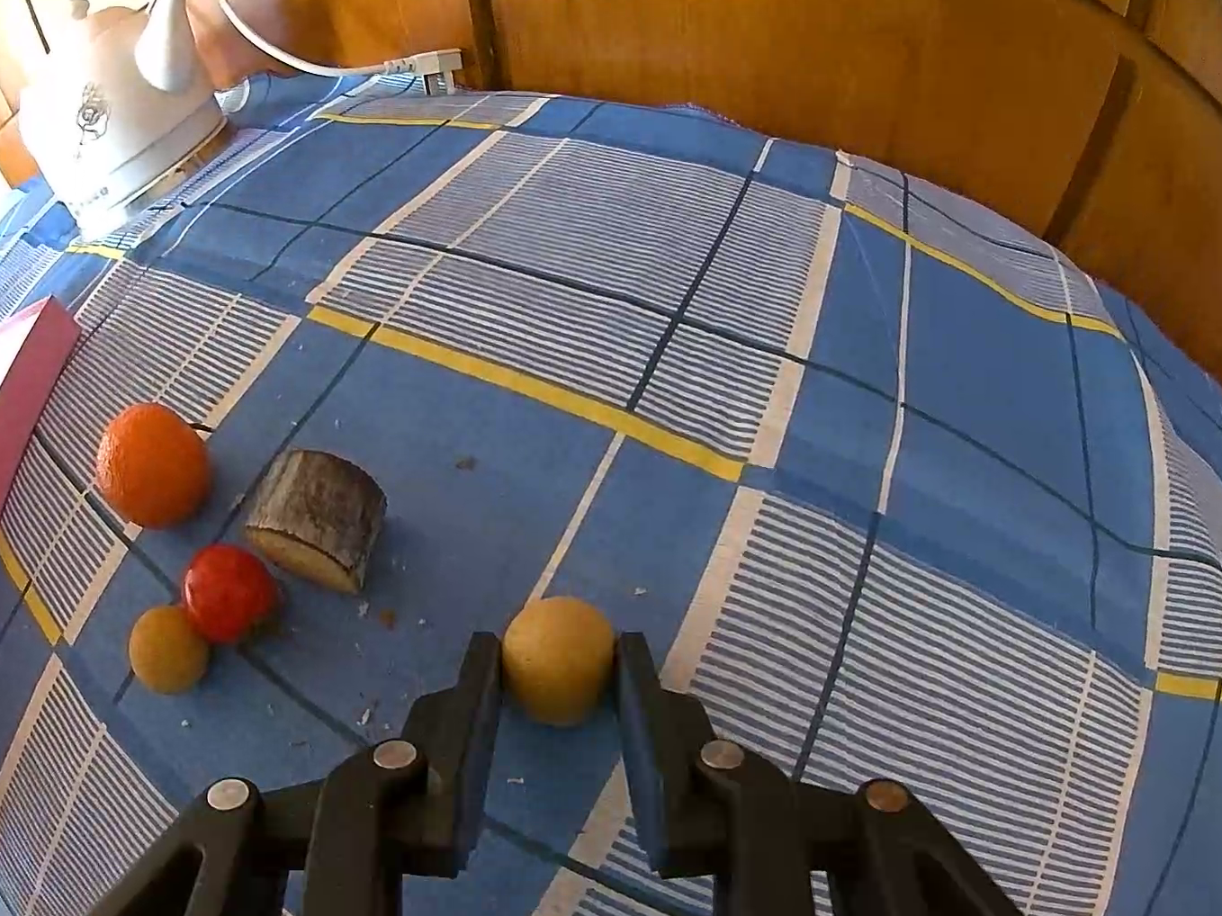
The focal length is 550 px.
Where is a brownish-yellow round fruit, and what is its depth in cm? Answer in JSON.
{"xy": [560, 638], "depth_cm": 10.9}
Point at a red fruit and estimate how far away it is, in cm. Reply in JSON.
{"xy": [230, 594], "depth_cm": 12.0}
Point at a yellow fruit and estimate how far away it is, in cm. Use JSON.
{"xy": [165, 646], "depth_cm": 11.5}
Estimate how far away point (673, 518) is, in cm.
14.2
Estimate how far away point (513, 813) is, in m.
0.111
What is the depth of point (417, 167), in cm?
23.6
